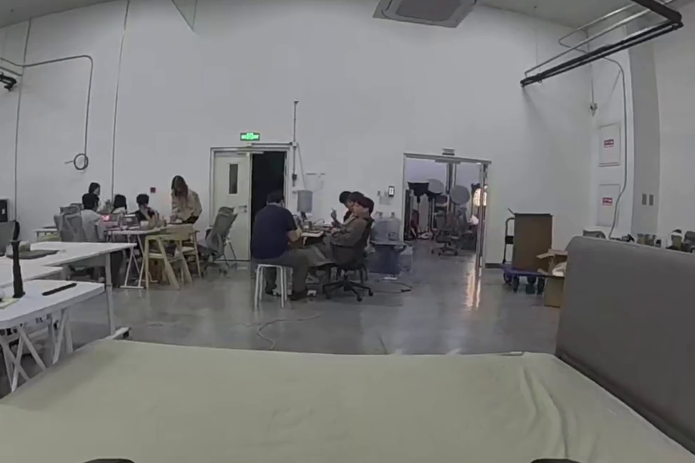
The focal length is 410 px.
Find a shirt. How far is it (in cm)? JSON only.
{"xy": [275, 221], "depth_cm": 412.7}
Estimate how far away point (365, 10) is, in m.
6.571
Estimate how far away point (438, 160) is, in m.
7.157
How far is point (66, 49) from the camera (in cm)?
643.0
